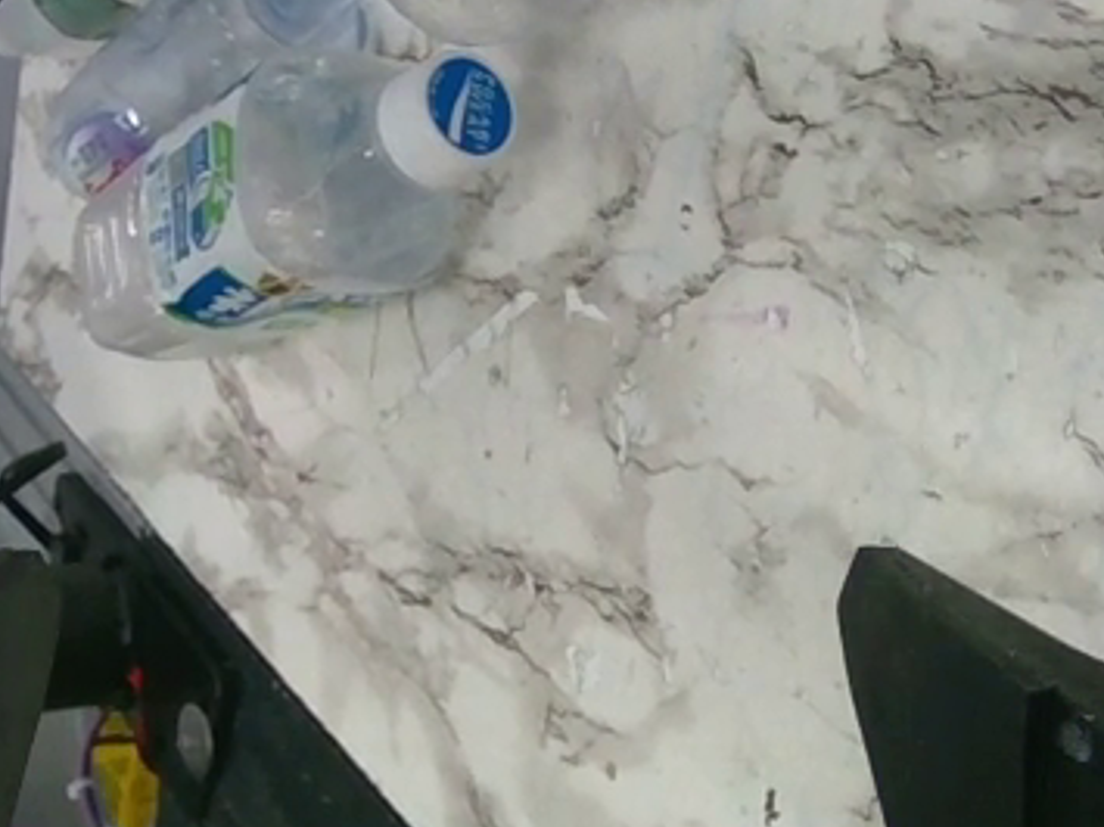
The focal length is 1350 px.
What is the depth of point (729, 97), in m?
0.301
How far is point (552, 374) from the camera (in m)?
0.355
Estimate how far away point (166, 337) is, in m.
0.431
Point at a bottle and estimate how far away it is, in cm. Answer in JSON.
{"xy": [284, 216], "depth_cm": 35.0}
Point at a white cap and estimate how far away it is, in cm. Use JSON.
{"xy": [449, 101], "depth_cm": 32.4}
